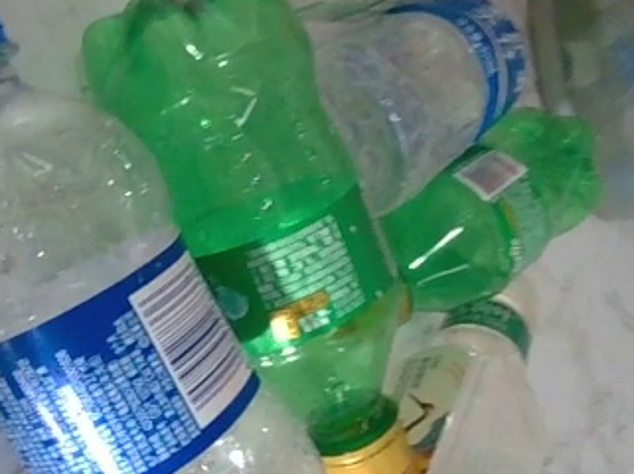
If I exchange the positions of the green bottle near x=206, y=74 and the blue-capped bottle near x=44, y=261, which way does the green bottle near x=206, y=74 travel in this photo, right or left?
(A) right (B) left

B

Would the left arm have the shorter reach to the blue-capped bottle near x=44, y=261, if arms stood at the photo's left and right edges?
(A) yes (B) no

A

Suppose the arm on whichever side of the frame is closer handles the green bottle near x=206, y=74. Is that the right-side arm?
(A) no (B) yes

A

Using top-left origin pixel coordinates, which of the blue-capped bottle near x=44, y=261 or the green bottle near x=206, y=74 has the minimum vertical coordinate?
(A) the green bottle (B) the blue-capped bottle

A

